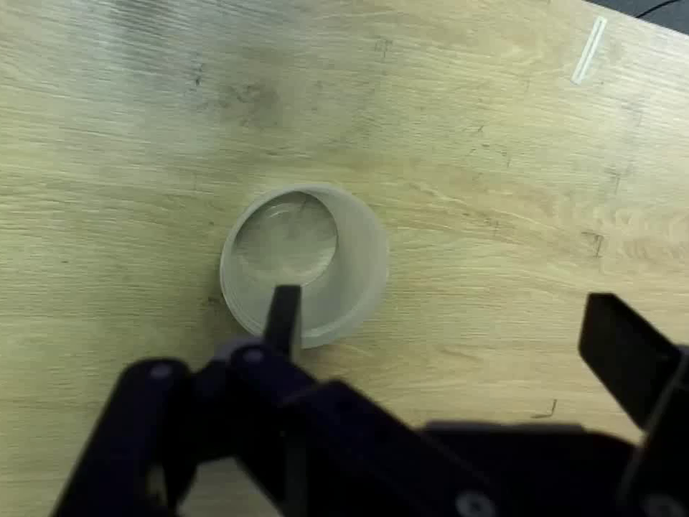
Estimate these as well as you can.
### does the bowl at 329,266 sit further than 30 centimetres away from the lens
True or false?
true

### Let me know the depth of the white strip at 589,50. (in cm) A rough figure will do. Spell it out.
forty-six centimetres

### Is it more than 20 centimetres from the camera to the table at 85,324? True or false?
true

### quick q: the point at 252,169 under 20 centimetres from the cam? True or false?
false

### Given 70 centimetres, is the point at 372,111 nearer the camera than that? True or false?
true

